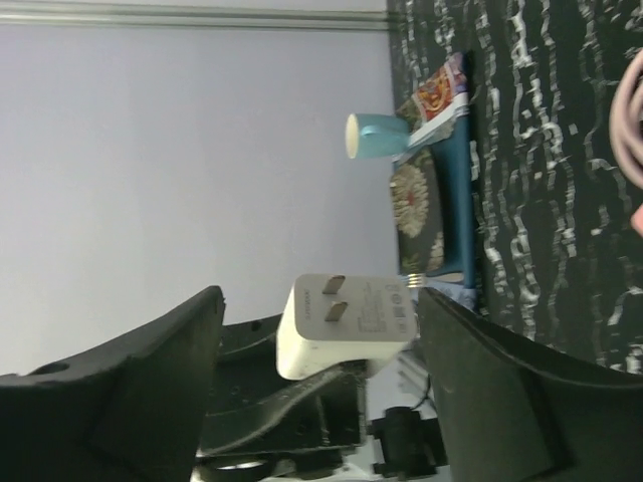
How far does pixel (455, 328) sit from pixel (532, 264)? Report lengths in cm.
36.1 centimeters

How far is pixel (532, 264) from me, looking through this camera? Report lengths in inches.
16.5 inches

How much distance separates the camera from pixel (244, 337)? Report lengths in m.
0.254 meters

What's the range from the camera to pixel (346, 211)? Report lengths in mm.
850 millimeters

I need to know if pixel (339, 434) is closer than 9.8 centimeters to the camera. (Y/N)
N

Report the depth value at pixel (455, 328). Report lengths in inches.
4.3 inches

